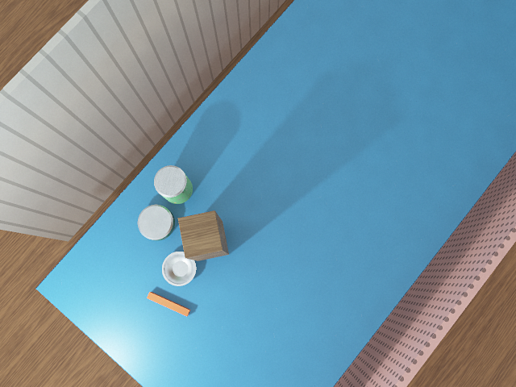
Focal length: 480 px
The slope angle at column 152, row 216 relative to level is 0 deg.
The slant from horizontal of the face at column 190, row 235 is 0 deg.
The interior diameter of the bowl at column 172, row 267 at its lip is 7.2 cm.
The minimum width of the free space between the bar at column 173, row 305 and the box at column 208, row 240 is 11.0 cm.
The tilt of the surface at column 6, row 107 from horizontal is 90 deg.
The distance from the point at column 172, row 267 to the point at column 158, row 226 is 10.4 cm.
